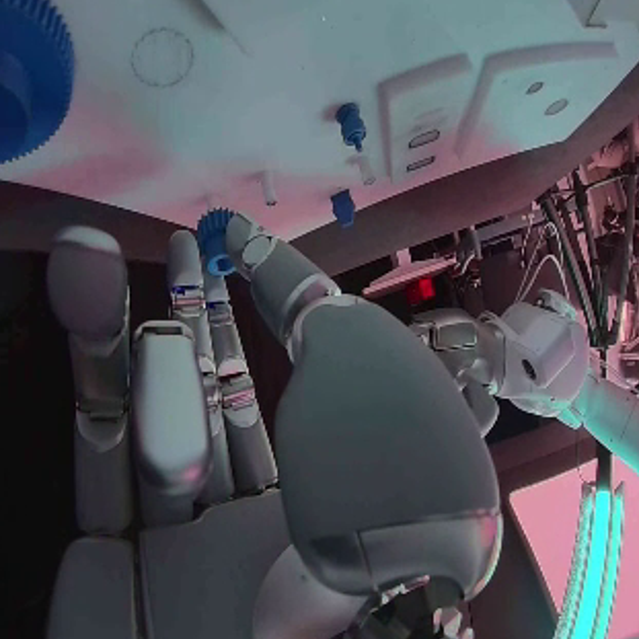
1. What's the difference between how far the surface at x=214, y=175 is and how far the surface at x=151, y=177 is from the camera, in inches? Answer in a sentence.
Along the optical axis, the surface at x=214, y=175 lies beyond the surface at x=151, y=177 by 1.0 inches.
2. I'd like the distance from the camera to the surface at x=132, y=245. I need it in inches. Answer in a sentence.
The estimated depth of the surface at x=132, y=245 from the camera is 7.8 inches.
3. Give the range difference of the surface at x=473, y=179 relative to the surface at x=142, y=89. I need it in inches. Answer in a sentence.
The depth gap between the surface at x=142, y=89 and the farther surface at x=473, y=179 is 8.8 inches.
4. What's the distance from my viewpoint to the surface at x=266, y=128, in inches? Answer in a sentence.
Looking through the camera, the surface at x=266, y=128 is about 5.3 inches away.
